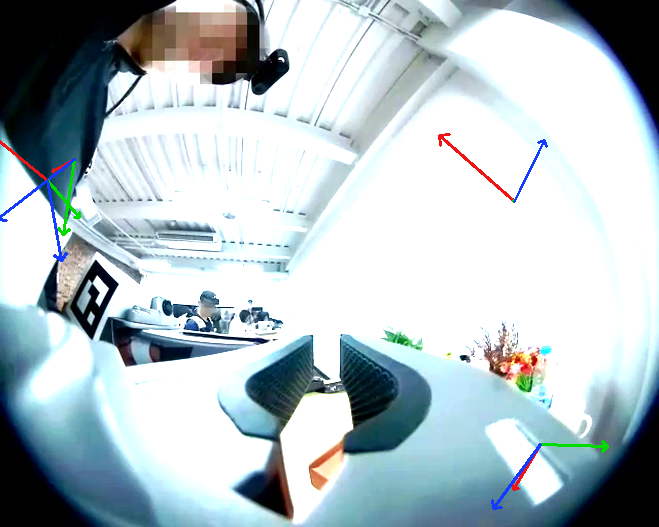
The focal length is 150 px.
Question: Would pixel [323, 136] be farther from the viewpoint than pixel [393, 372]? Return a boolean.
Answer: true

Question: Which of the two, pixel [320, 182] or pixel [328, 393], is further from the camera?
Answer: pixel [320, 182]

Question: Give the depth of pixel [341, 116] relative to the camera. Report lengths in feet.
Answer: 4.4 feet

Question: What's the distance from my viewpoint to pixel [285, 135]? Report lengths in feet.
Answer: 4.2 feet

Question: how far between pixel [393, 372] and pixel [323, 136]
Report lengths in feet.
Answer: 6.4 feet

